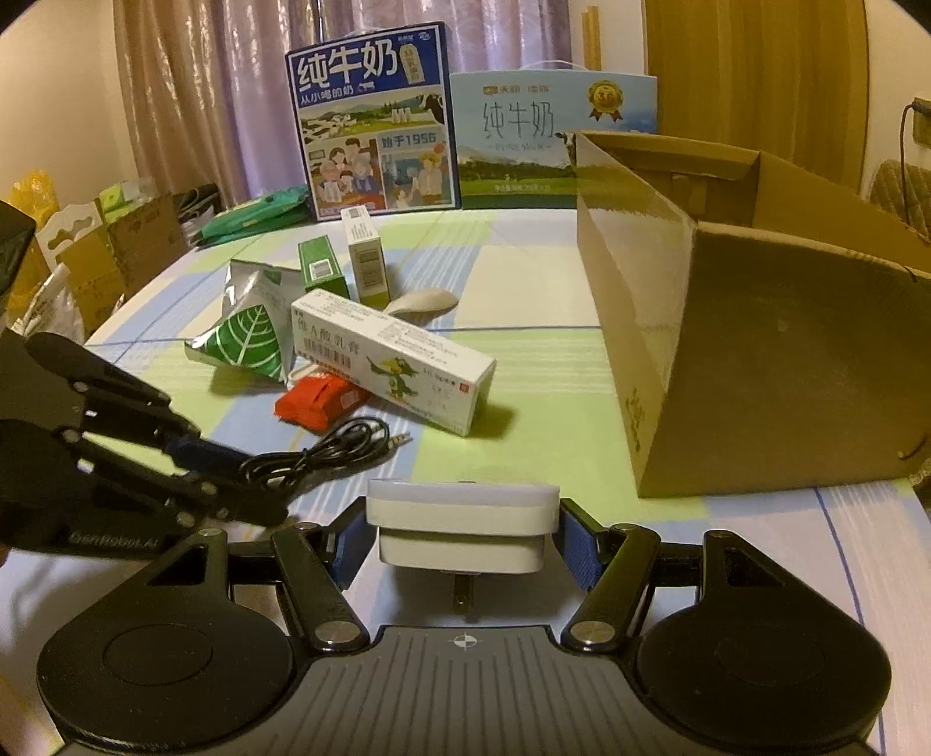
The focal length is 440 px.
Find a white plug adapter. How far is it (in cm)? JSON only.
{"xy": [462, 509], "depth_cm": 11.1}
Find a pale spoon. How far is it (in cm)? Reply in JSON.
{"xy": [422, 302], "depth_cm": 33.3}
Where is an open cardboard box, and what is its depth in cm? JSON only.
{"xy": [785, 360], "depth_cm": 13.3}
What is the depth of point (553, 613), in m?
0.155
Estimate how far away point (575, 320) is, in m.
0.322
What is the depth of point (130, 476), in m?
0.117
